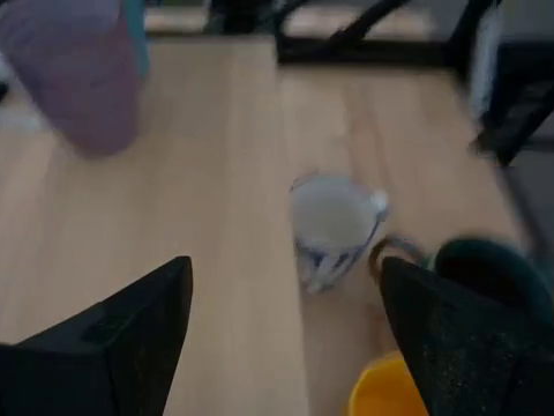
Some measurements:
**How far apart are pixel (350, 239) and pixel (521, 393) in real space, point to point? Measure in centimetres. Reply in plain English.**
Pixel (350, 239) and pixel (521, 393) sit about 26.1 centimetres from each other.

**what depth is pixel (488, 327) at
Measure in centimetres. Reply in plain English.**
Pixel (488, 327) sits 6.7 centimetres from the camera.

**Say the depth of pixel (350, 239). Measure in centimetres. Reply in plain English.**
Pixel (350, 239) has a depth from the camera of 32.1 centimetres.

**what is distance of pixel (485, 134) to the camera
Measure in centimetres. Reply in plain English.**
Seen from the camera, pixel (485, 134) lies at a depth of 55.5 centimetres.

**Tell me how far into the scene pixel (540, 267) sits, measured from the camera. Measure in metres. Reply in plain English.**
Along the camera's viewing axis, pixel (540, 267) is 0.315 metres out.

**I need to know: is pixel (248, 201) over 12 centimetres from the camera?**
yes

